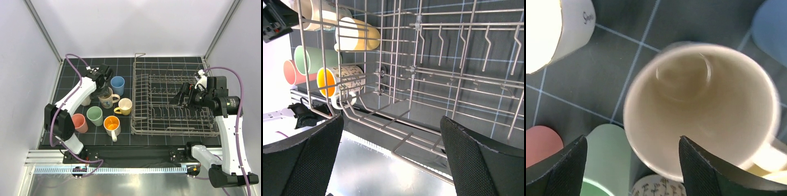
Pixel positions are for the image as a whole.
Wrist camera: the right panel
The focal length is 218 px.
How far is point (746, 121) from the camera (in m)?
0.15
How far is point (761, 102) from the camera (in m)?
0.14
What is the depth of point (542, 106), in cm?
30.2
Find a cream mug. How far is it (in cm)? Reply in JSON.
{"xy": [703, 102], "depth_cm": 23.7}
